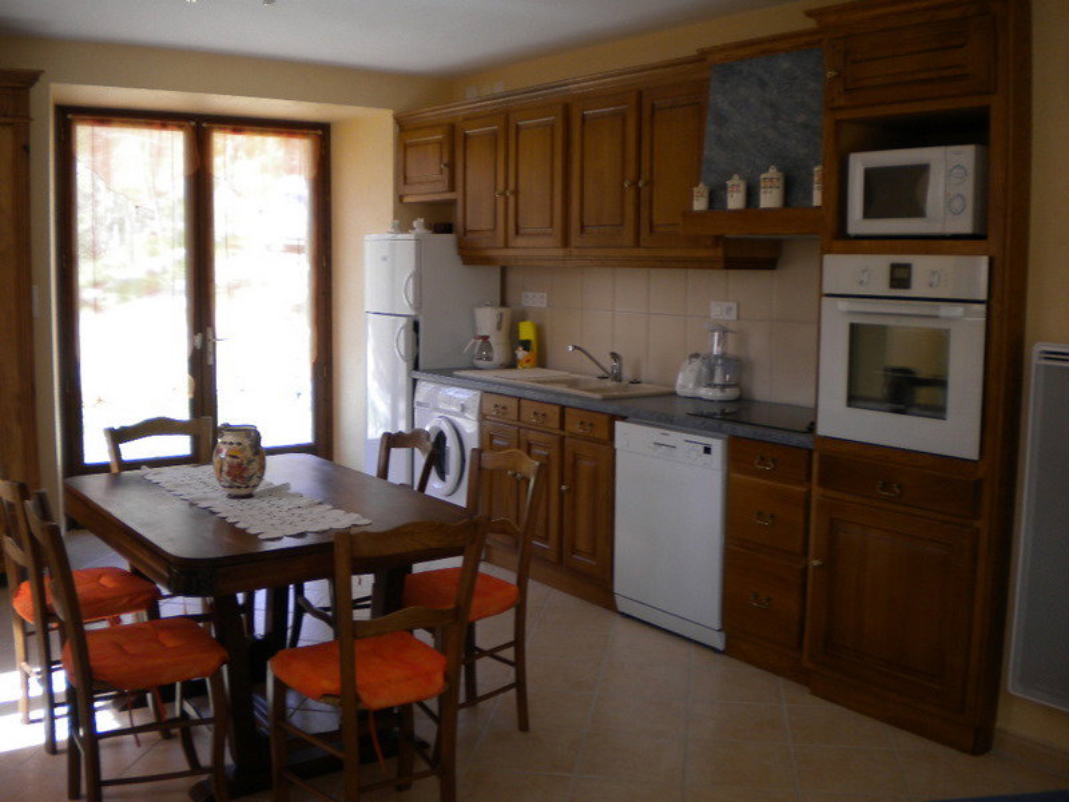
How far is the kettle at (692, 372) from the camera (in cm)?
456.5
